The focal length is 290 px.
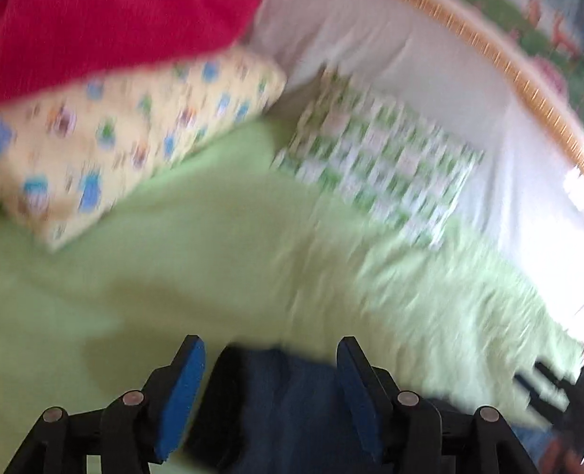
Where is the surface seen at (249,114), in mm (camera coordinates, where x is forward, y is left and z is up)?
(462, 69, 209)

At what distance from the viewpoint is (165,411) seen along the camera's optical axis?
0.063 m

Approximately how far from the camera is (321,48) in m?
0.449

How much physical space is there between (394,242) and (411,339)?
185mm

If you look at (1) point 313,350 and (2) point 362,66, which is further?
(2) point 362,66

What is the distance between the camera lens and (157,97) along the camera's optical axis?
0.277 meters

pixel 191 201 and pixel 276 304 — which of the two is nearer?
pixel 276 304

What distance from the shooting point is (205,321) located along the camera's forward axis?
233 millimetres

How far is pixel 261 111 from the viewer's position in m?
0.495

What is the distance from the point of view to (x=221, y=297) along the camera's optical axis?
0.258 m

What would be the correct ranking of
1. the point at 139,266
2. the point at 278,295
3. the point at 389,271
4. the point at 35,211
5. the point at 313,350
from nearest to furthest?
1. the point at 35,211
2. the point at 139,266
3. the point at 313,350
4. the point at 278,295
5. the point at 389,271

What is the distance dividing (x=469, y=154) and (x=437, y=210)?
15.0 centimetres

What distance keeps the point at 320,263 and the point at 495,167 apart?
0.465 metres

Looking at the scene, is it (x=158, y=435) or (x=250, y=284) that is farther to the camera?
(x=250, y=284)

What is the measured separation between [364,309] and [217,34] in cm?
40.6

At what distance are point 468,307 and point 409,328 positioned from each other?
0.738 ft

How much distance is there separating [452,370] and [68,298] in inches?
18.00

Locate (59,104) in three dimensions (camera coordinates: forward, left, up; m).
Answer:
(0.166, 0.187, 0.117)

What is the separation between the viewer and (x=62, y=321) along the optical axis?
0.163 m

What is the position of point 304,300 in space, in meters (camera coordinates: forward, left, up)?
(0.304, -0.013, -0.067)

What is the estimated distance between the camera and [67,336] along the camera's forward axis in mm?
159

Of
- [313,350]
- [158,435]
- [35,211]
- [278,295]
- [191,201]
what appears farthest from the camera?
[191,201]

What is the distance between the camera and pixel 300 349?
0.260 meters
